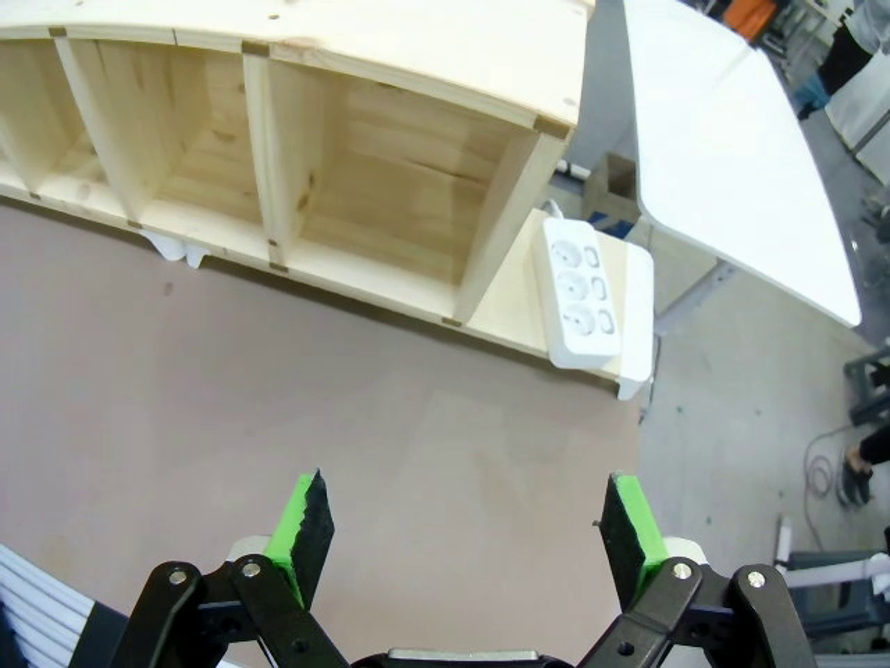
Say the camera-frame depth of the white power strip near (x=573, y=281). 0.540 metres
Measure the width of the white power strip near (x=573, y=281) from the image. 0.081 metres
